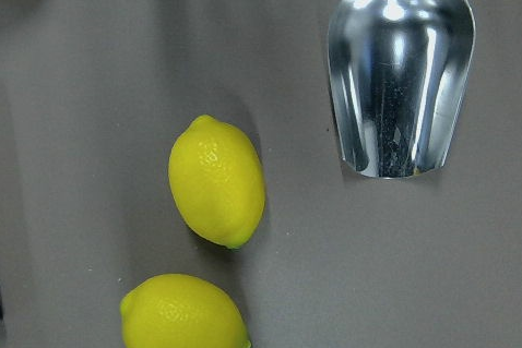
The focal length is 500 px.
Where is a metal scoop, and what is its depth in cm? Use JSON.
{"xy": [401, 66], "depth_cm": 34.8}
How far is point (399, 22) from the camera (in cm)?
34.5
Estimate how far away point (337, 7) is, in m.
0.35
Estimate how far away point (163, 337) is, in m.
0.32
